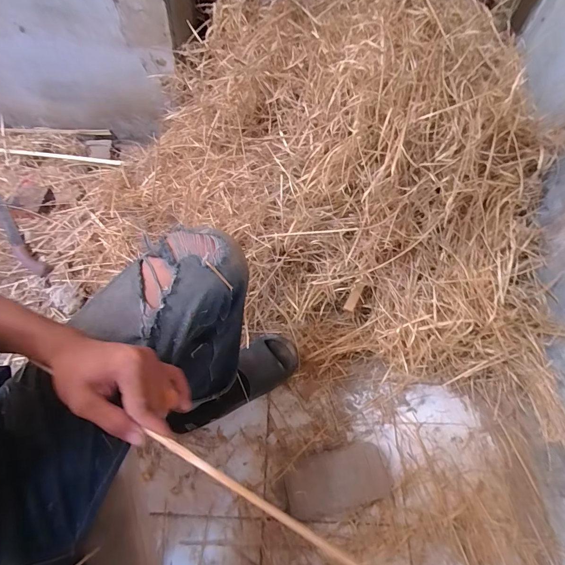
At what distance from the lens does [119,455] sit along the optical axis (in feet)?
1.479

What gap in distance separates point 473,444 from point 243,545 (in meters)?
0.557

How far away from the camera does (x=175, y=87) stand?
40.06 inches

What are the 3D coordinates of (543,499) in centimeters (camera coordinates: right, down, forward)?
(58.8, 48.8, 81.5)

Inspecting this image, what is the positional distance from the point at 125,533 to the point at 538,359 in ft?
2.770

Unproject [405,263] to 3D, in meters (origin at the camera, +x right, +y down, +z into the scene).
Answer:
(0.283, -0.044, 0.824)

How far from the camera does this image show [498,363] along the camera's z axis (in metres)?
0.802

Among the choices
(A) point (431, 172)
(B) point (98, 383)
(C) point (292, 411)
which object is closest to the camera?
(B) point (98, 383)

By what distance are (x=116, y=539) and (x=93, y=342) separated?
32.9 cm

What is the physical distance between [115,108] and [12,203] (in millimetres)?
439

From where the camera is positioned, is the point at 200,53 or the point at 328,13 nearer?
the point at 328,13

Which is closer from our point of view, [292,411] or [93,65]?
[292,411]

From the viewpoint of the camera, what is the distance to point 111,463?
1.447 feet

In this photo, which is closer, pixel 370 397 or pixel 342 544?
pixel 342 544

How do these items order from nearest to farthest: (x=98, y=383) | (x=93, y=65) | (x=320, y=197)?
(x=98, y=383), (x=320, y=197), (x=93, y=65)

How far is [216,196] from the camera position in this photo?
0.778 meters

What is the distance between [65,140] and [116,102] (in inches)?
8.81

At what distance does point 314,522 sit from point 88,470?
19.81 inches

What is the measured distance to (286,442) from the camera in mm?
795

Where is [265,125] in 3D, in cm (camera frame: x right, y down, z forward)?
(-4.1, -38.1, 85.4)

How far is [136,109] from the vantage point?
1142 mm

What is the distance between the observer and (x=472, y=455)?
2.721ft

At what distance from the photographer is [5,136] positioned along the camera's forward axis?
1.170 m
